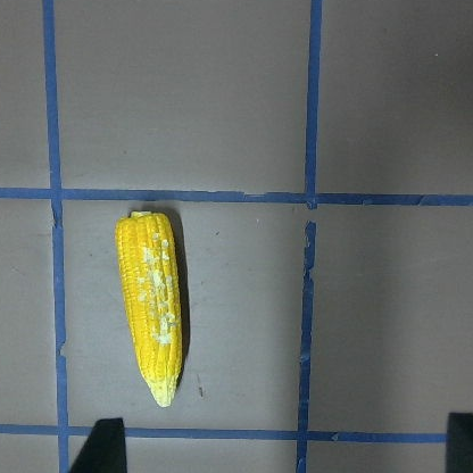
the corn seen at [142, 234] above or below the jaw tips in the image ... above
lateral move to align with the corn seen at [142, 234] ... 10 cm to the left
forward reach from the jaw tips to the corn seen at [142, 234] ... 31 cm
